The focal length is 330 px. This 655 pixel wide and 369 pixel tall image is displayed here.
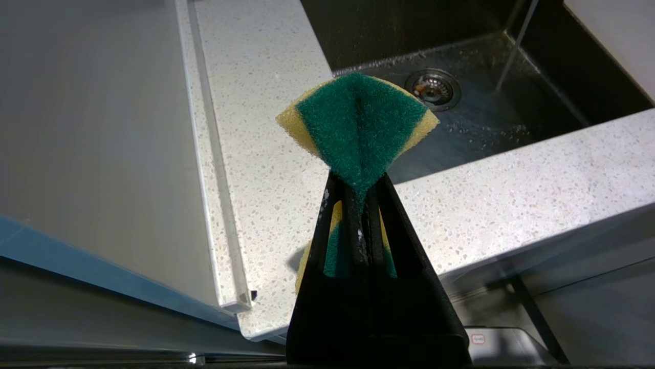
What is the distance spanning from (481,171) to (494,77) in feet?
1.283

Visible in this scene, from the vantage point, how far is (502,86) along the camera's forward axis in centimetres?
63.2

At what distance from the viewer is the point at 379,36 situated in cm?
62.1

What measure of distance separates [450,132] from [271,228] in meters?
0.396

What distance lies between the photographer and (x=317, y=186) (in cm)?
34.7

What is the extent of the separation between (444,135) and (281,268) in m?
0.405

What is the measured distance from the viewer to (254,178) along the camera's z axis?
0.354 m

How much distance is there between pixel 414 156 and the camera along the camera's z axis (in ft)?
1.839

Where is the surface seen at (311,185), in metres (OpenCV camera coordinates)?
(-0.016, -0.003, 0.347)

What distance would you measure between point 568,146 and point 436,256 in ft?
0.654

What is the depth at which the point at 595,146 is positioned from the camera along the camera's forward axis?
35.8cm

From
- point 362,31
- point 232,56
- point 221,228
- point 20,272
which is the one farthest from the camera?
point 362,31

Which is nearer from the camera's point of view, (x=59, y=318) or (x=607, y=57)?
(x=59, y=318)

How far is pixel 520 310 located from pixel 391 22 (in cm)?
92.4

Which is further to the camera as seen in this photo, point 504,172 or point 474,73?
point 474,73

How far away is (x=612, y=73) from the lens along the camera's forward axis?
1.560 ft

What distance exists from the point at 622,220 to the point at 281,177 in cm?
36.4

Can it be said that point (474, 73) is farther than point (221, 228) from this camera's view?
Yes

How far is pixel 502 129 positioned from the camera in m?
0.586

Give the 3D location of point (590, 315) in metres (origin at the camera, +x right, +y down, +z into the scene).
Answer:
(0.631, 0.303, 0.795)

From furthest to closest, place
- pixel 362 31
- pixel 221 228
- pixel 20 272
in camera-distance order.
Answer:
pixel 362 31, pixel 221 228, pixel 20 272

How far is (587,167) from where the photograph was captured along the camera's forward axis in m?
0.347

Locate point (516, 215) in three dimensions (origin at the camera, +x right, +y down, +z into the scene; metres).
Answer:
(0.185, 0.026, 0.326)
